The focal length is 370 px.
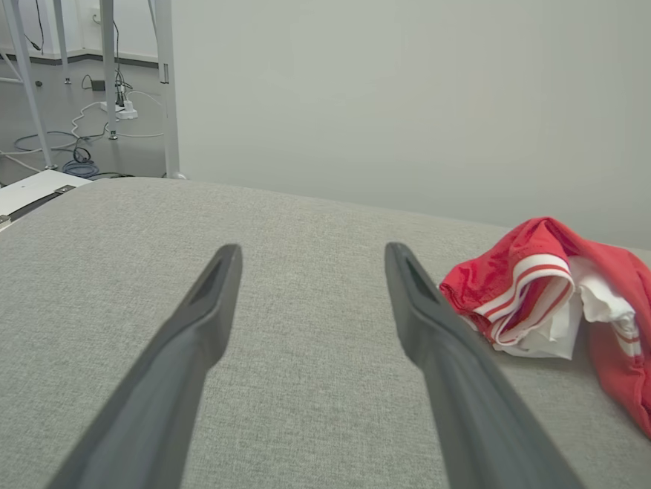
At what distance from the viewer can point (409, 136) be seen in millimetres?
656

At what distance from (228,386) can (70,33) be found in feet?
10.88

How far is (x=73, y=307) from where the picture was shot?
0.26m

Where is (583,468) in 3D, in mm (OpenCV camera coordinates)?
(155, 135, 226)

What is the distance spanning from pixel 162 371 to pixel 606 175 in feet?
2.68

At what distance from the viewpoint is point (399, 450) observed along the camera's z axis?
218 millimetres

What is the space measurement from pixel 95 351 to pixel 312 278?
0.18 metres

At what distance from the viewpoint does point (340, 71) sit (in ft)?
1.98

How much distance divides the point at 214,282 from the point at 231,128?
25.57 inches

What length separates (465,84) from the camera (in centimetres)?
60.2

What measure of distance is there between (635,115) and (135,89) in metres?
2.45

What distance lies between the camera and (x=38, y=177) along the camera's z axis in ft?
2.61

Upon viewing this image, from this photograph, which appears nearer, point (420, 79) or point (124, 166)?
point (420, 79)

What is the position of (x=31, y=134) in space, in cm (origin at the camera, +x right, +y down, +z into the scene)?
(-122.8, -45.8, 138.4)

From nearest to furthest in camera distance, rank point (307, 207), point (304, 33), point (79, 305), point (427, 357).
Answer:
point (427, 357), point (79, 305), point (307, 207), point (304, 33)

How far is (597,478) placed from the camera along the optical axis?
0.22 metres

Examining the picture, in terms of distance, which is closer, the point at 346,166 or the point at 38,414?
the point at 38,414

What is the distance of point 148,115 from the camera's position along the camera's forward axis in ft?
5.95

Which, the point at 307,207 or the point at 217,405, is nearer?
the point at 217,405

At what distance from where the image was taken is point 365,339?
0.28m

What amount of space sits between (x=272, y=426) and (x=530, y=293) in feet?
0.62

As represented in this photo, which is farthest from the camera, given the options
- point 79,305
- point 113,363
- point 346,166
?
point 346,166

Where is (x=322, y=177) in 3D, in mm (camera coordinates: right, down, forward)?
(-6, -132, 715)
